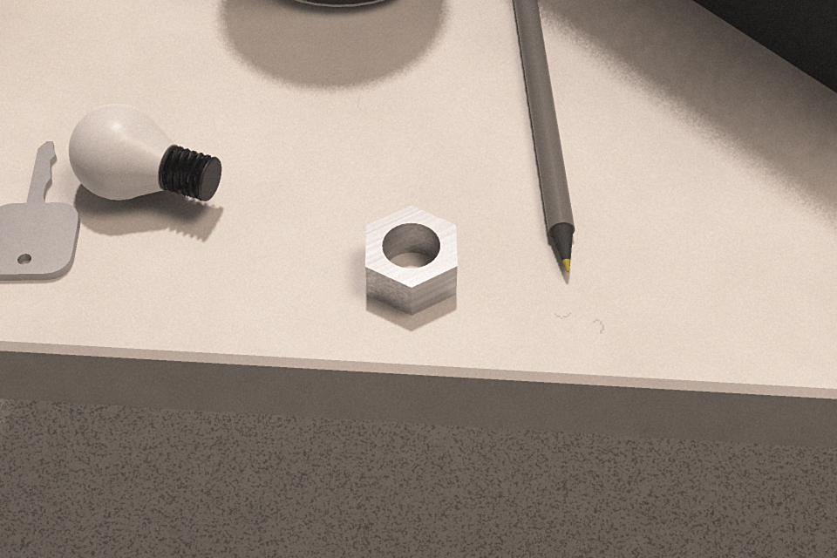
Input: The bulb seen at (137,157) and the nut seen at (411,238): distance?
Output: 0.082 m
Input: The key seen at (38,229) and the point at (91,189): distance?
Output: 0.020 m
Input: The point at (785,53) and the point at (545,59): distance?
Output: 0.081 m
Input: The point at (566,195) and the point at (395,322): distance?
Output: 0.065 m
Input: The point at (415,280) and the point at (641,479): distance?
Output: 0.923 m
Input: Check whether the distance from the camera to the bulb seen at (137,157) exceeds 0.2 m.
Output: yep
